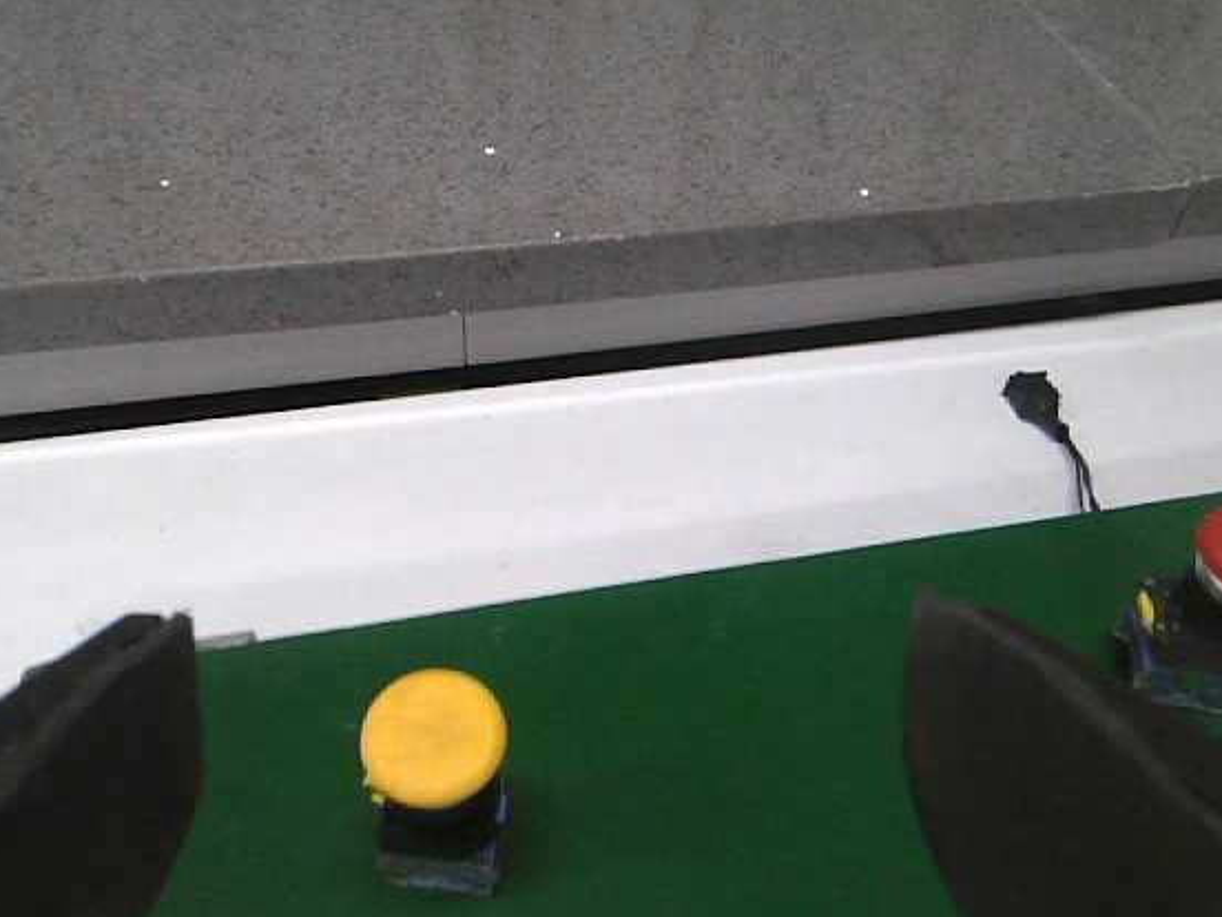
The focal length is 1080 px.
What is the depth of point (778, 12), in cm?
67.1
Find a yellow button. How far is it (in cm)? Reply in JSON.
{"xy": [432, 729], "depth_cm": 29.0}
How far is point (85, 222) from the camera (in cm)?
50.5
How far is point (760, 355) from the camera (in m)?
0.601
